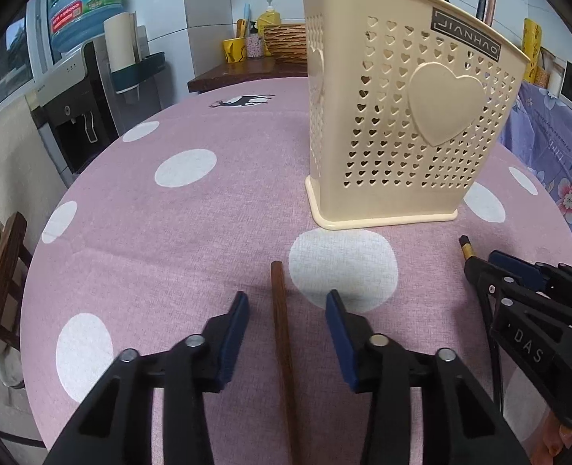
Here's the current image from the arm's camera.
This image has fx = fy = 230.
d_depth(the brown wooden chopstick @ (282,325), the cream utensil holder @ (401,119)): 21 millimeters
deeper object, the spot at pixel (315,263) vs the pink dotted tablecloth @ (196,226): the pink dotted tablecloth @ (196,226)
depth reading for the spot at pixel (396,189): 137 millimeters
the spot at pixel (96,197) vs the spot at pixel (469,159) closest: the spot at pixel (469,159)
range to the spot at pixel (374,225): 158 millimeters
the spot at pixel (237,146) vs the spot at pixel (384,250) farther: the spot at pixel (237,146)
